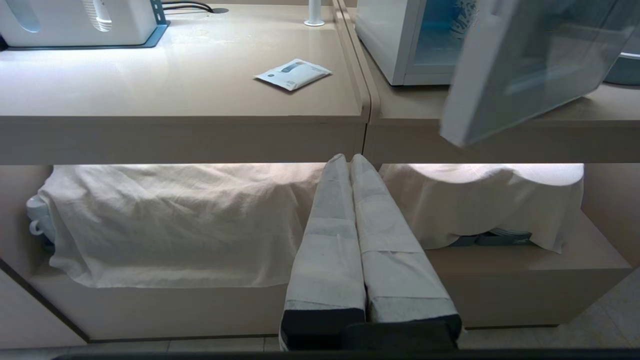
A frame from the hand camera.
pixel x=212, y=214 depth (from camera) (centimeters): 83.1
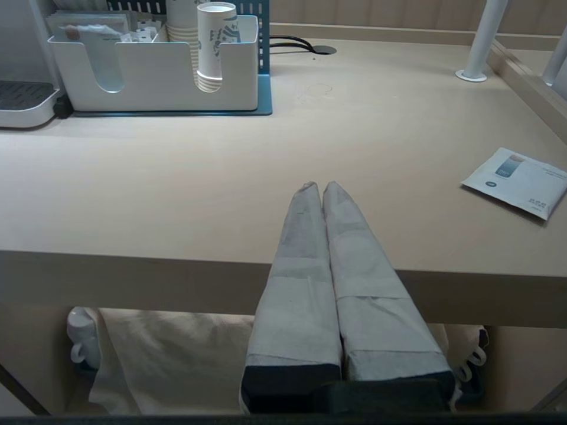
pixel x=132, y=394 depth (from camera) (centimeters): 72.7
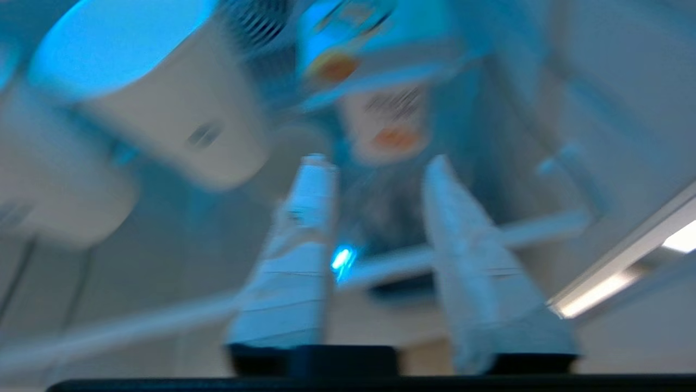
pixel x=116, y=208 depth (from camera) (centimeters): 20.4
